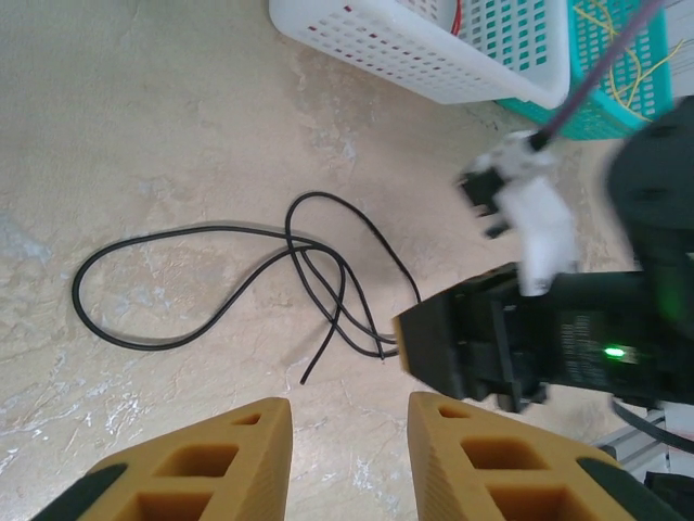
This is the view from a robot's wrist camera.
Cam-frame gripper up/down to face the white basket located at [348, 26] ... up
fingertip advance needed to reach the white basket ... 23.6 cm
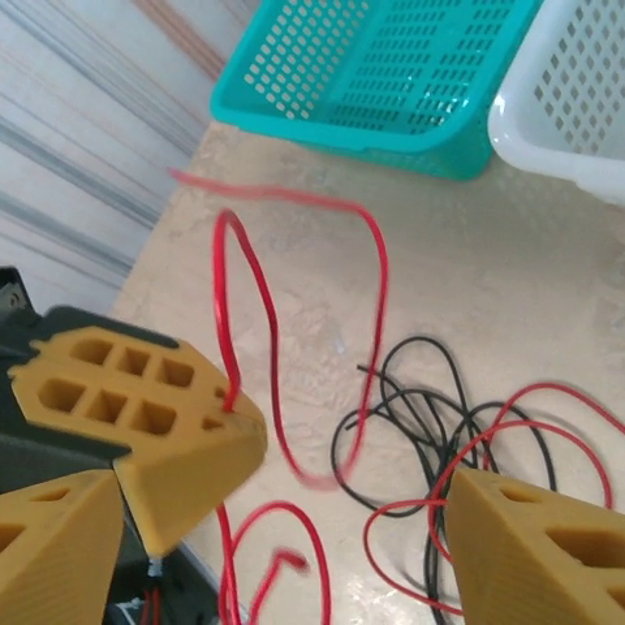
Cam-frame gripper up/down to face the white basket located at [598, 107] ... up
fingertip advance needed to reach the white basket ... 27.5 cm
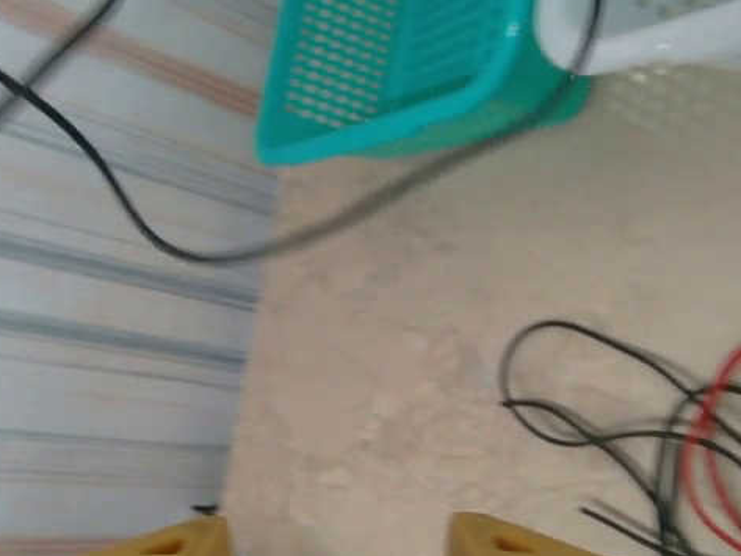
Cam-frame gripper up/down to face the white basket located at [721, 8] ... up
fingertip advance needed to reach the white basket ... 16.1 cm
